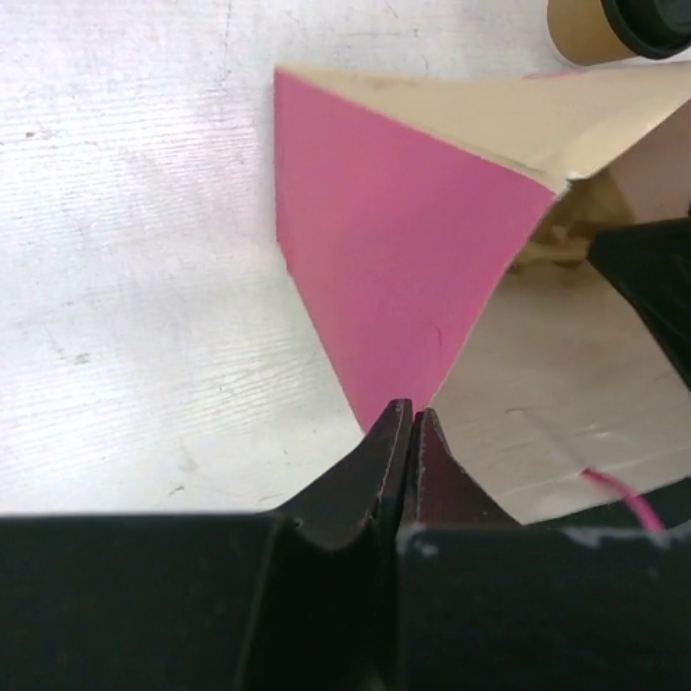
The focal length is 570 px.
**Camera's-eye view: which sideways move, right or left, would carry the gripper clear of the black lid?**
left

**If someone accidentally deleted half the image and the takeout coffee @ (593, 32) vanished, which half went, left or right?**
right

